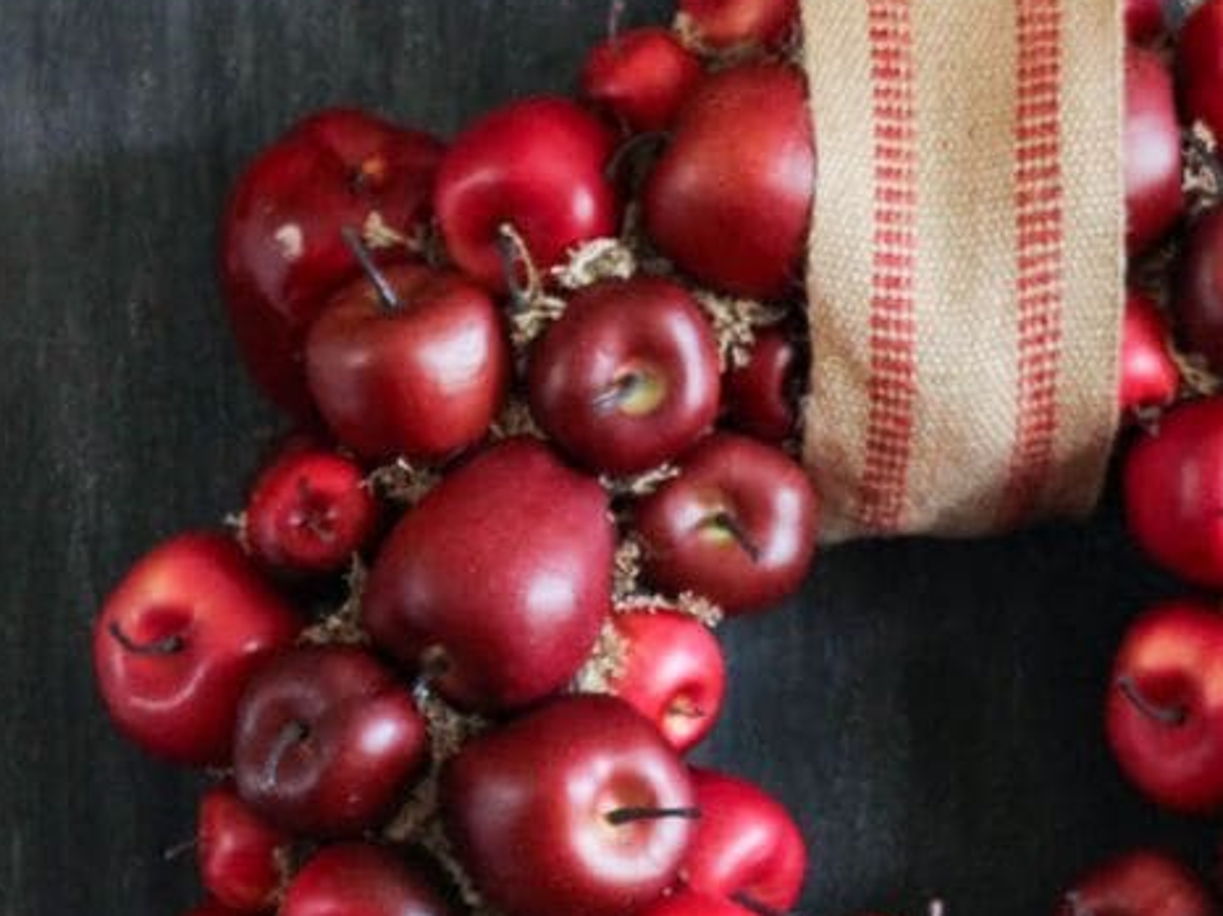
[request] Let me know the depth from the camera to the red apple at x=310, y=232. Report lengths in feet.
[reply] 5.3
